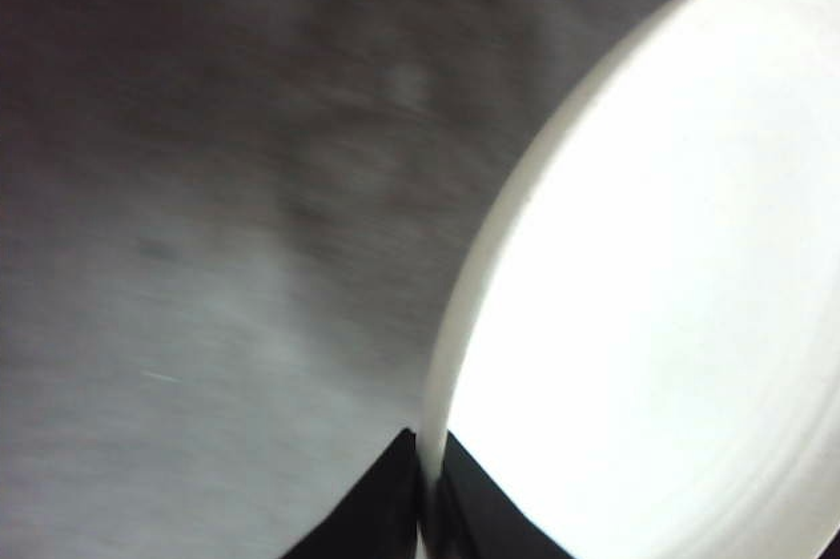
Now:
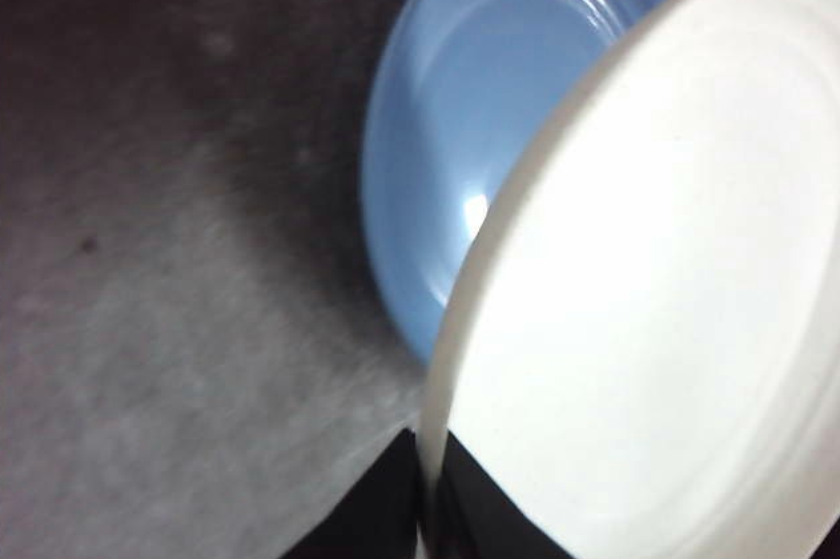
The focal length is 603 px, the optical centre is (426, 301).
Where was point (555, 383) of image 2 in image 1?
out of view
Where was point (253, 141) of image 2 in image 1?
hidden
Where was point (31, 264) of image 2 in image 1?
hidden
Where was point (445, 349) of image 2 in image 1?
moved
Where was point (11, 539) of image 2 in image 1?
hidden
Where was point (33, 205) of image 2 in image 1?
hidden
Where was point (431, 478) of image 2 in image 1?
on the gripper
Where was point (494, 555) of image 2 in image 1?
on the gripper
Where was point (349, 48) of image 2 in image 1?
hidden
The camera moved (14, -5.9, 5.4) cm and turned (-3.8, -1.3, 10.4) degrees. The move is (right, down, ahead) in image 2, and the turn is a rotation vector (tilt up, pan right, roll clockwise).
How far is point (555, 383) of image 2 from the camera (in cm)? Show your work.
Same point in image 1: out of view, so can't triangulate
Depth by eye ≈ 14.4 cm
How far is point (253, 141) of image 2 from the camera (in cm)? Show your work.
Same point in image 1: hidden, so can't triangulate
Depth by eye ≈ 19.5 cm
